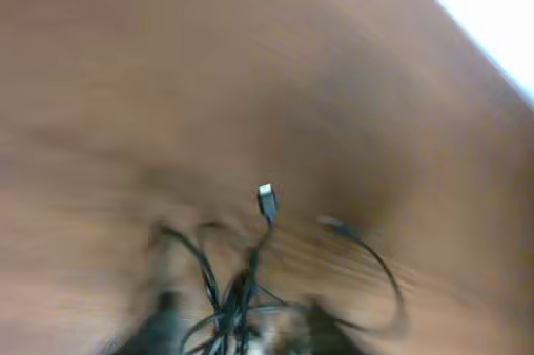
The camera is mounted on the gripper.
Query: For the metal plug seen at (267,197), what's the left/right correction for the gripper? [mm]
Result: 17 mm to the right, roughly.
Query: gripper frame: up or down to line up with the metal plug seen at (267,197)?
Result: It's down.
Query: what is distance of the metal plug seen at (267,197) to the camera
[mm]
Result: About 320 mm.
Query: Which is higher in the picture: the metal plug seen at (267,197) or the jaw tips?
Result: In the picture, the metal plug seen at (267,197) appears higher than the jaw tips.
